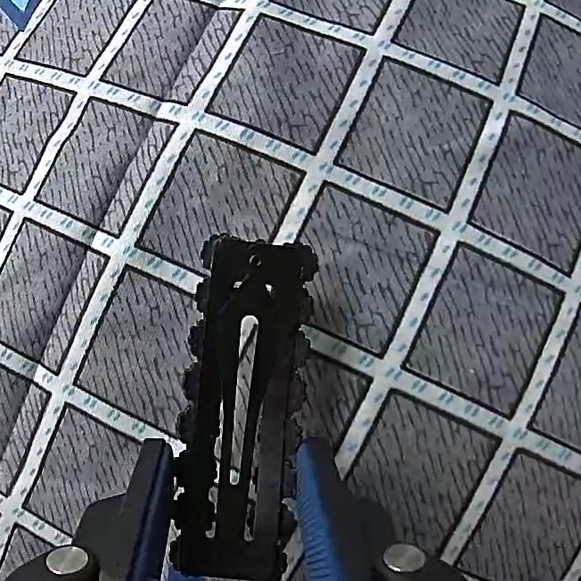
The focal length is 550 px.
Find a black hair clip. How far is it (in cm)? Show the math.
Location: (241, 424)
Edges: (228, 579), (258, 240)
Size in the image = sqrt((258 - 228)^2 + (579 - 240)^2) = 340 px
True size: about 7.7 cm
Distance from the camera = focal length * true size / size in the image = 550 * 7.7 / 340 = 12.5 cm
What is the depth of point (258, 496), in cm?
11.5
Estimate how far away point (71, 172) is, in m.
0.157
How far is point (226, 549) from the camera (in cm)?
11.4
